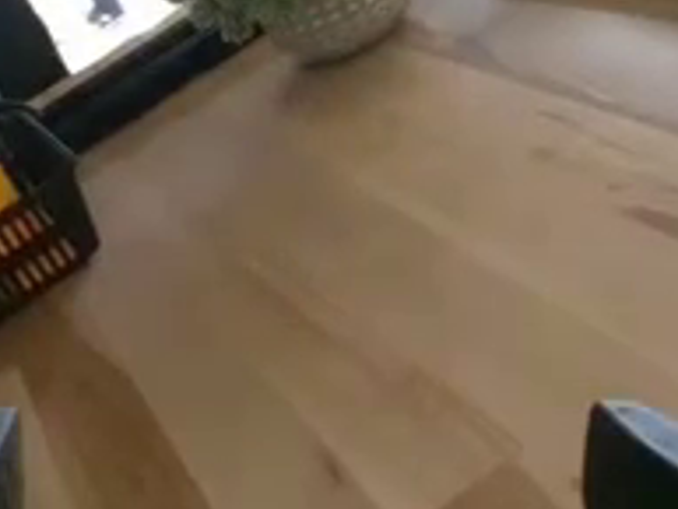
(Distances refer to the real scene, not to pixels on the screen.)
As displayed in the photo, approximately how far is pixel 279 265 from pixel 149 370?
0.07m

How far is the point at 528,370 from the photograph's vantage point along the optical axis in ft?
1.24

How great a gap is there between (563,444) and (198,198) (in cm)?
30.2

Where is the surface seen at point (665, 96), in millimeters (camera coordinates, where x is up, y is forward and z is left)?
(64, 478, -130)

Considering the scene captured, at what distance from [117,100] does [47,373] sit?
29.0 cm

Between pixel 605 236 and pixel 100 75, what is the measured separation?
1.543 feet

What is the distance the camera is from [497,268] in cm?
43.1

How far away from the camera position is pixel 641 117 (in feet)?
1.55

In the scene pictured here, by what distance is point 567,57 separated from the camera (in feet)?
1.79

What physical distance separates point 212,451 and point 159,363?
3.07 inches

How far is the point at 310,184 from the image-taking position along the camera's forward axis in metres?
0.56

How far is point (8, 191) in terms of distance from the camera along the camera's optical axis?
63.2 centimetres

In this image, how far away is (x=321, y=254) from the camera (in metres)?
0.49

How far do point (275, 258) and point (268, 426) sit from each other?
0.391 feet

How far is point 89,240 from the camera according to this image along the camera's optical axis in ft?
1.94

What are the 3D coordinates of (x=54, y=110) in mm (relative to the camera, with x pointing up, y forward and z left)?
(101, 784, 200)

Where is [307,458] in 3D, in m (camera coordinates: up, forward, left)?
(-0.069, 0.386, 0.012)

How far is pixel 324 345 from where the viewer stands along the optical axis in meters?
0.44
